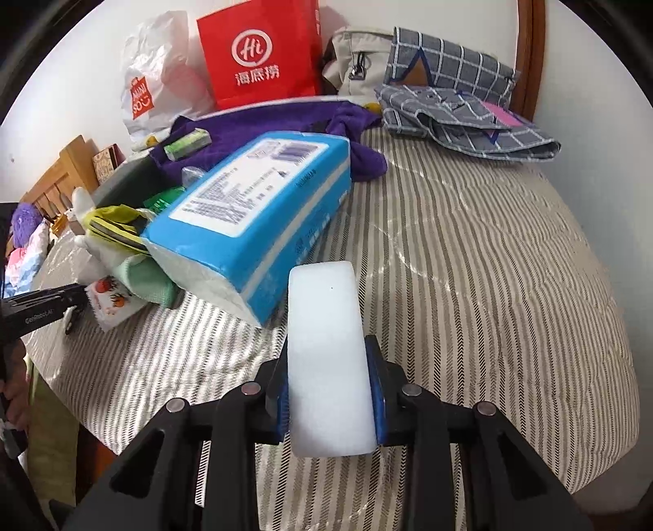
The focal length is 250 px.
measured depth of the spot at pixel (x=125, y=358) ... 14 centimeters
direct distance the spot at pixel (x=125, y=358)–the spot at pixel (x=254, y=128) ... 39 centimeters
the spot at pixel (x=443, y=304) distance to camera ... 16 centimeters
depth of the spot at pixel (x=254, y=128) ... 36 centimeters
the spot at pixel (x=241, y=126) vs the spot at pixel (x=213, y=177) depth delta ... 21 centimeters
point-to-point distance the spot at pixel (x=285, y=408)–the spot at pixel (x=334, y=76) ... 54 centimeters
